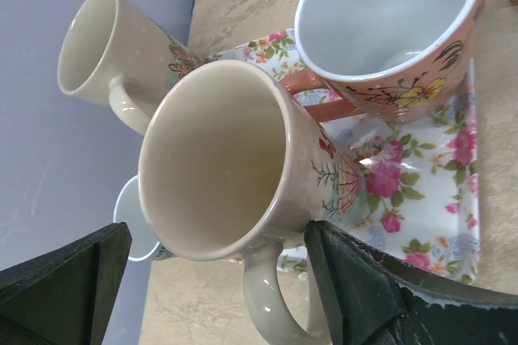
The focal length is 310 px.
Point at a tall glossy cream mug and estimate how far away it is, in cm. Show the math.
Location: (124, 62)
Edges: (87, 100), (153, 21)
Apparent span = √((153 − 87)² + (100 − 21)²) = 103 px
Physical span ≈ 8.4 cm
Depth = focal length × physical span / apparent span = 310 × 8.4 / 103 = 25.3 cm
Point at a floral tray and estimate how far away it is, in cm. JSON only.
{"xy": [420, 226], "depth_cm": 20.1}
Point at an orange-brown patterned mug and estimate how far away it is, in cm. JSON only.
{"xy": [386, 50], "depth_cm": 20.9}
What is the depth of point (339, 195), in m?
0.152
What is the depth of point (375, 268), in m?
0.085
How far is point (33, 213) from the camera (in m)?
0.302
